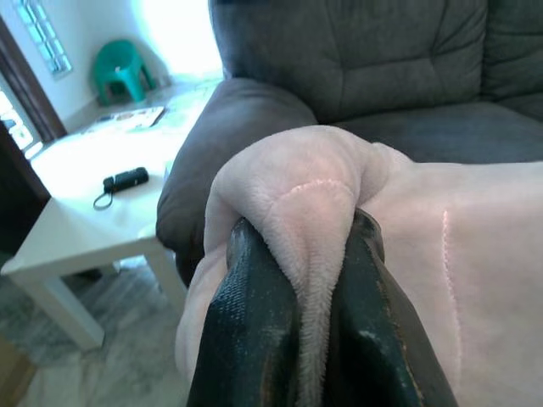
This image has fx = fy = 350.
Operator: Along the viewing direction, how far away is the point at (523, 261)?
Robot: roughly 9.2cm
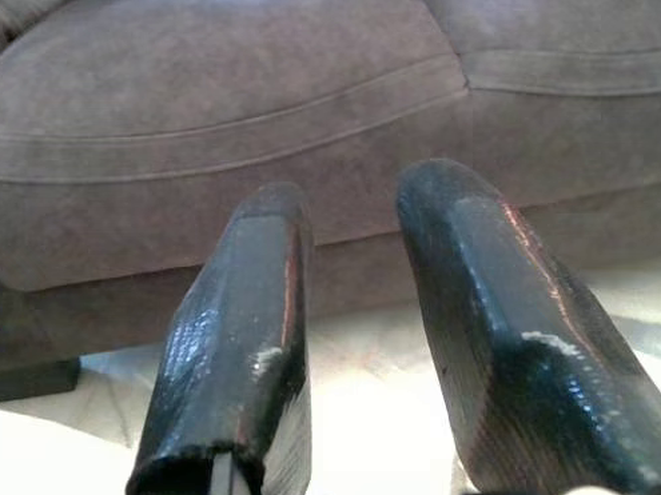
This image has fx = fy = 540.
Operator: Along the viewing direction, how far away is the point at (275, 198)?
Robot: roughly 7.9cm
